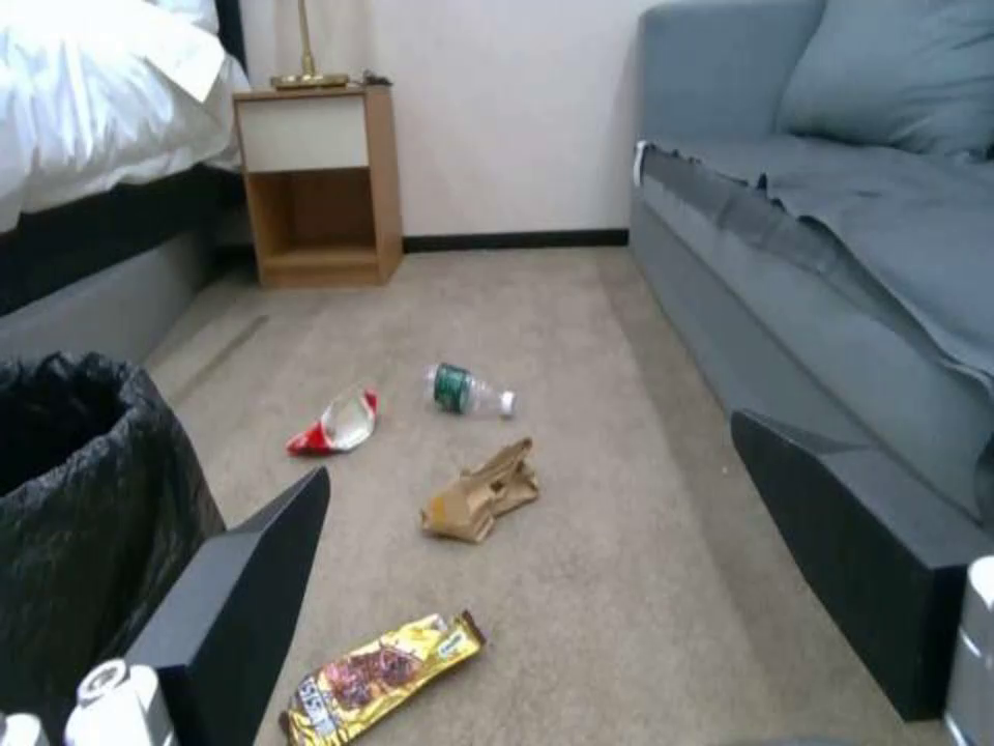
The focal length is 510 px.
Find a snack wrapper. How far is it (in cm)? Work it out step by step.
Position in the image: (378, 678)
Endpoints: (358, 648), (397, 707)
Span in pixels = sqrt((397 - 358)^2 + (707 - 648)^2) = 71 px
Real span: about 6.7 cm
Distance from the camera = focal length * real span / span in pixels = 510 * 6.7 / 71 = 48.1 cm
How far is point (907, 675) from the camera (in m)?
0.08
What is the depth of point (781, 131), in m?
1.44
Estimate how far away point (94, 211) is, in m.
1.01
